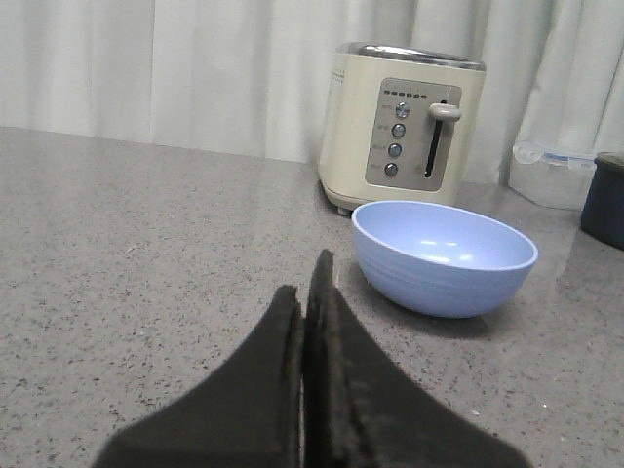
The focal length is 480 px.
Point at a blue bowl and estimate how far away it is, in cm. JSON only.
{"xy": [469, 257], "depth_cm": 39.4}
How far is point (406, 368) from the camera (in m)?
0.281
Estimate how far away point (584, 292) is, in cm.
41.7
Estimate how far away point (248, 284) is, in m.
0.356
